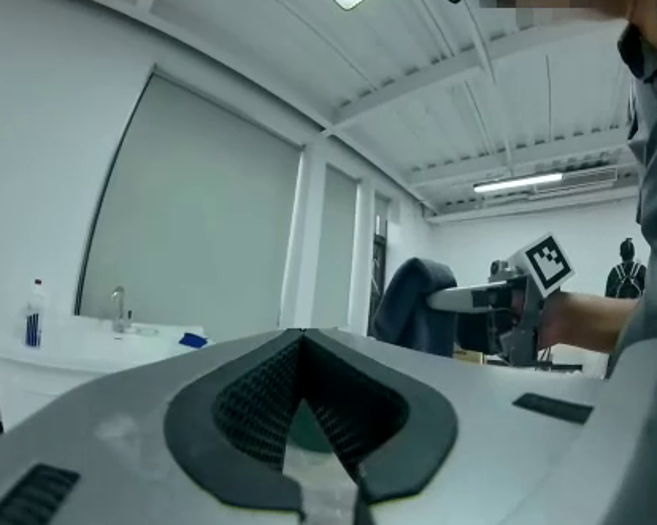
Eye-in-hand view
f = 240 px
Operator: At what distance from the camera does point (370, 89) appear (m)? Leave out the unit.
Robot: 1.76
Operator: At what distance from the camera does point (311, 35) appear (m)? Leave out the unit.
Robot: 1.22
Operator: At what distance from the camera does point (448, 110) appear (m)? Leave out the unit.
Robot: 1.93
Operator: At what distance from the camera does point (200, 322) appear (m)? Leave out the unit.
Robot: 1.59
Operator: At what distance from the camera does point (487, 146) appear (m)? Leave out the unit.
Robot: 2.43
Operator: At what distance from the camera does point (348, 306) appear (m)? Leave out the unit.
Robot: 2.86
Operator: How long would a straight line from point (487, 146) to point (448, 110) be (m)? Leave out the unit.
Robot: 0.91
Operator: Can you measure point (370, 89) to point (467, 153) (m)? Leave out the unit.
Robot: 1.64
